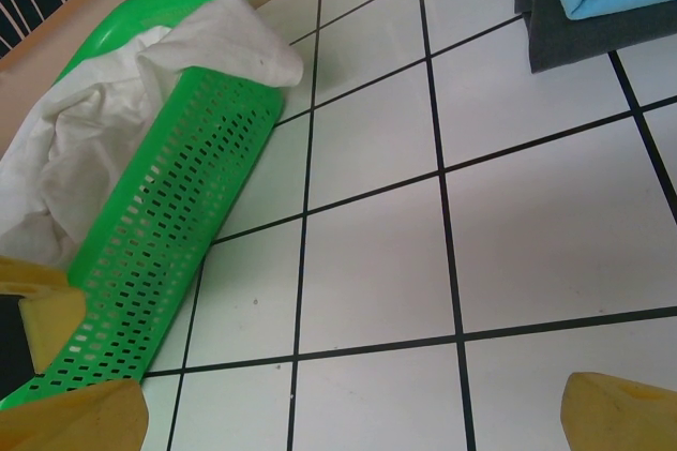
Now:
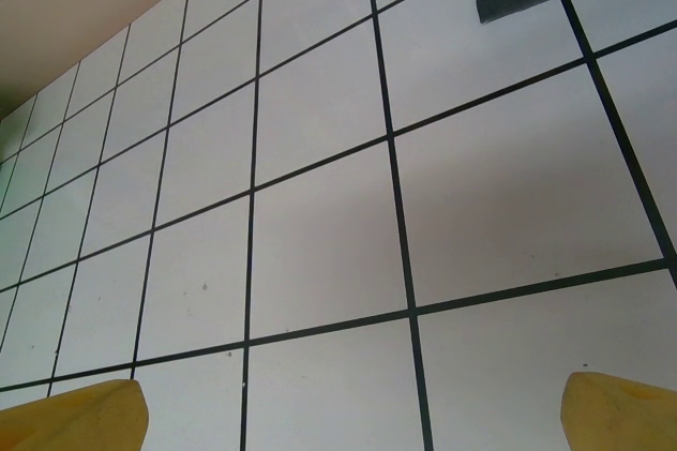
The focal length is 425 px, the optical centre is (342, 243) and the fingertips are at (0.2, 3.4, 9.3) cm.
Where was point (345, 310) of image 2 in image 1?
[394, 331]
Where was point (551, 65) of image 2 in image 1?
[598, 116]
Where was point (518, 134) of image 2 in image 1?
[564, 177]
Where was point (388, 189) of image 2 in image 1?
[438, 219]
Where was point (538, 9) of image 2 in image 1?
[586, 64]
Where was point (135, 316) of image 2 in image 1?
[186, 325]
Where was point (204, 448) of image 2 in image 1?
out of view
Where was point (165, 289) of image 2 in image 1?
[216, 301]
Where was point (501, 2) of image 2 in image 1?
[552, 56]
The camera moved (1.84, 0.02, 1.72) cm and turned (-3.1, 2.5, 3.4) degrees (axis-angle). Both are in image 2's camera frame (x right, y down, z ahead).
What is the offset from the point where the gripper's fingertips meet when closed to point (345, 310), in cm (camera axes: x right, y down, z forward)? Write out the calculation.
Same point in image 1: (394, 331)
Lens distortion: small
With the camera's turn undone = (394, 331) rotated by (3.1, -2.5, -3.4) degrees = (379, 304)
Disparity in x = 379 − 345 = 34 px
Pixels from centre = 379 − 342 = 37 px
Depth = (focal length × move right − pixels from centre × move ahead) ÷ disparity = (425 × 1.84 − 37 × 1.72) ÷ 34 = (782 − 63.64) ÷ 34 = 718.36 ÷ 34 = 21.1 cm
Right of the camera = (x − centre x) × depth ÷ focal length = (345 − 342) × 21.1 ÷ 425 = 0.1 cm
Down from the camera = (y − centre y) × depth ÷ focal length = (310 − 243) × 21.1 ÷ 425 = 3.3 cm
Offset = (right, down, depth) − fingertips = (0.1, 3.3, 21.1) − (0.2, 3.4, 9.3) = (-0.1, -0.1, 11.8) cm
Would closing now pinch that exact spot? no
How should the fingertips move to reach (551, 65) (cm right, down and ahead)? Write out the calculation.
Same point in image 1: (598, 116)
Lens distortion: small, but the point shifts too little to triangulate reliably
Depth ≈ 19.9 cm
Right of the camera = (x − centre x) × depth ÷ focal length = (551 − 342) × 19.9 ÷ 425 = 9.8 cm
Down from the camera = (y − centre y) × depth ÷ focal length = (65 − 243) × 19.9 ÷ 425 = -8.3 cm
Offset = (right, down, depth) − fingertips = (9.8, -8.3, 19.9) − (0.2, 3.4, 9.3) = (9.6, -11.7, 10.6) cm
Would closing now pinch that exact spot? no
